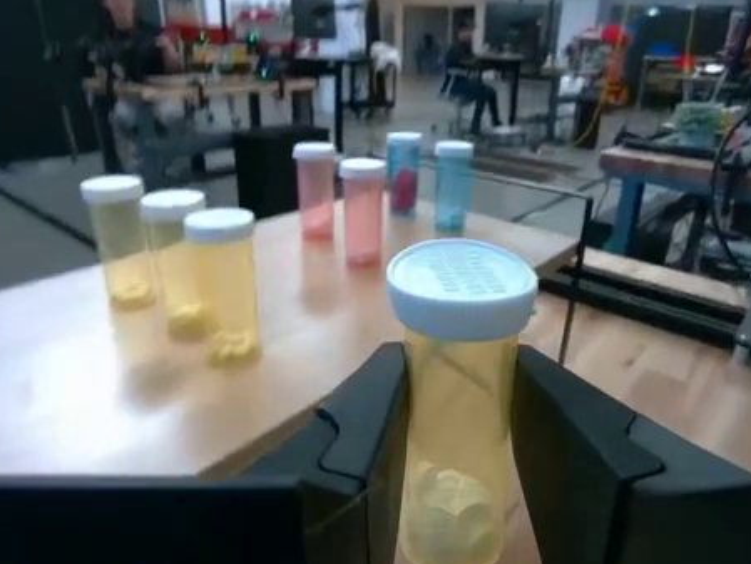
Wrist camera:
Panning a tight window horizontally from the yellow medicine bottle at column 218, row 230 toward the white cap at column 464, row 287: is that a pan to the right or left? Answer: right
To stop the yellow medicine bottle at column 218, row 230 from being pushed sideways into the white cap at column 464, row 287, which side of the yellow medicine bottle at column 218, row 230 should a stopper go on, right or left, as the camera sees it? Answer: right
